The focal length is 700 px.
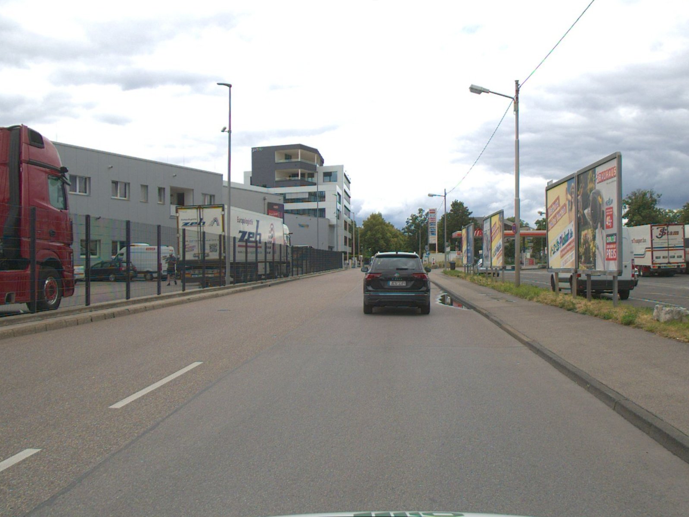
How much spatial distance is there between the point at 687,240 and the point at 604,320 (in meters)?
44.1

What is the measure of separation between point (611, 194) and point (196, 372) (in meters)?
11.5

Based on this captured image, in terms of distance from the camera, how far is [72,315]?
52.0 ft

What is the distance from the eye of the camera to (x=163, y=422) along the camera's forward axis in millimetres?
6560

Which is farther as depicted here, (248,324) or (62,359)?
(248,324)

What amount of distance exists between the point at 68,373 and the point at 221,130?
25085mm

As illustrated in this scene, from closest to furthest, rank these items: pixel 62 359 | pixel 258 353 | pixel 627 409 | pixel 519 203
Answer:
pixel 627 409, pixel 62 359, pixel 258 353, pixel 519 203

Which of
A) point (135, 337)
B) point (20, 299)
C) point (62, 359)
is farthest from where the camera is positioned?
point (20, 299)

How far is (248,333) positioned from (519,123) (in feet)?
61.7

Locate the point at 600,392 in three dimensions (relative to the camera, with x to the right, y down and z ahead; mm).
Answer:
(2915, 1453, 7829)

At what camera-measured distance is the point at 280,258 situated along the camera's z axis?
44.2 metres

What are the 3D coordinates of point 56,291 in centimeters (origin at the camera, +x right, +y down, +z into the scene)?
(-650, 71, 1600)

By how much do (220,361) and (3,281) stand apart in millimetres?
6235

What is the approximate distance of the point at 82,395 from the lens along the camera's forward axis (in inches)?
304

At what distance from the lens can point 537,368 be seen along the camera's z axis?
962cm

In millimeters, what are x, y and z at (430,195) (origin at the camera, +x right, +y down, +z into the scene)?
(8904, -6188, 71192)

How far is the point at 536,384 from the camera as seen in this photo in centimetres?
843

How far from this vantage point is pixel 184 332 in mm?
13861

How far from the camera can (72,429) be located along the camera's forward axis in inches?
246

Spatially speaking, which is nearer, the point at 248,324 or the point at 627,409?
the point at 627,409

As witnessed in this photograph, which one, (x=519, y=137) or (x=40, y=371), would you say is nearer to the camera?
(x=40, y=371)

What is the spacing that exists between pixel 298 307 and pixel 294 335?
25.2 feet

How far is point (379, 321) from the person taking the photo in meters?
16.4
